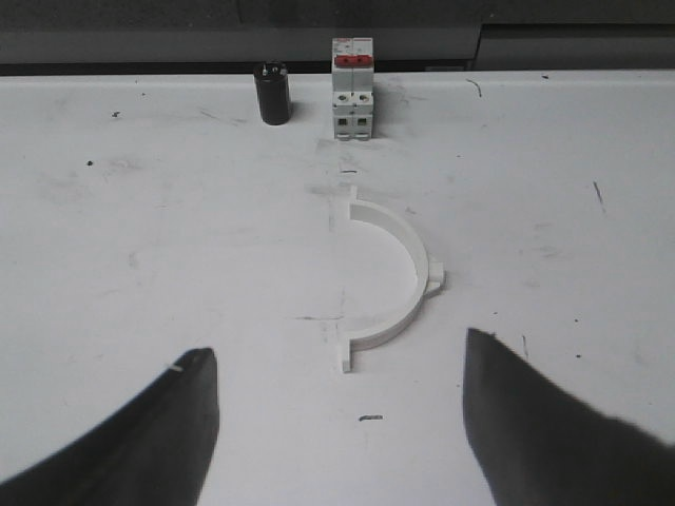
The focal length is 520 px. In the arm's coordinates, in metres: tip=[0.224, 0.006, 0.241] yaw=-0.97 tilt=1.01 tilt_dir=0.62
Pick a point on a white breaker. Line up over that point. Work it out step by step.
White breaker: at (352, 53)
Going straight down, the gripper lands: below the image
Gap right in the image ≈ 0.008 m
Gap up in the image ≈ 0.348 m
Image right, in the arm's axes = (cos(yaw), sin(yaw)) = (cos(-0.97), sin(-0.97)) = (0.565, -0.825)
Image up, in the arm's axes = (-sin(yaw), cos(yaw)) = (0.825, 0.565)
Move = gap right · image right + gap up · image up = 0.008 · (0.565, -0.825) + 0.348 · (0.825, 0.565) = (0.292, 0.190) m
Target = tip + move = (0.224, 0.006) + (0.292, 0.190) = (0.516, 0.196) m
Distance to move = √(0.292² + 0.190²) = 0.348 m
Lined up already (within 0.02 m)? 0.348 ≥ 0.02, so no
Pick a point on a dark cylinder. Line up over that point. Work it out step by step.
Dark cylinder: at (270, 74)
Going straight down, the gripper lands: below the image
Gap right in the image ≈ -0.065 m
Gap up in the image ≈ 0.349 m
Image right, in the arm's axes = (cos(yaw), sin(yaw)) = (cos(-0.97), sin(-0.97)) = (0.565, -0.825)
Image up, in the arm's axes = (-sin(yaw), cos(yaw)) = (0.825, 0.565)
Move = gap right · image right + gap up · image up = -0.065 · (0.565, -0.825) + 0.349 · (0.825, 0.565) = (0.251, 0.251) m
Target = tip + move = (0.224, 0.006) + (0.251, 0.251) = (0.475, 0.257) m
Distance to move = √(0.251² + 0.251²) = 0.355 m
Lined up already (within 0.02 m)? 0.355 ≥ 0.02, so no
